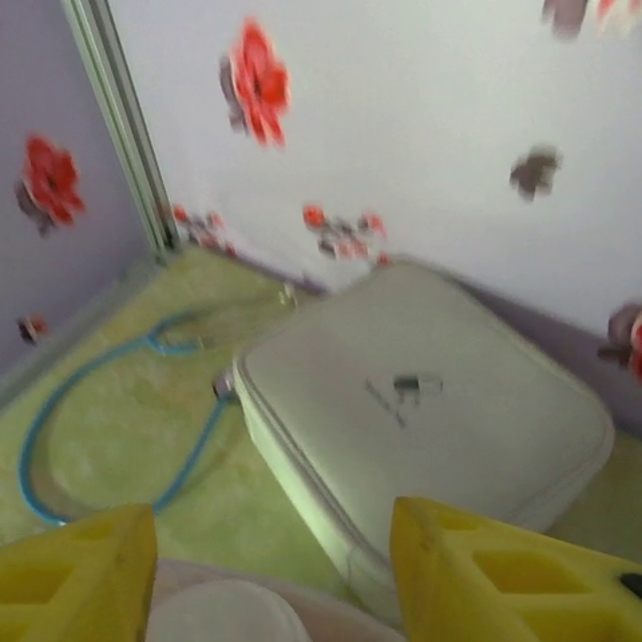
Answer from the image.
TCP lateral offset to the lid at x=400, y=391: Right: 111mm.
remaining stroke from the gripper tips to the lid at x=400, y=391: 298mm.
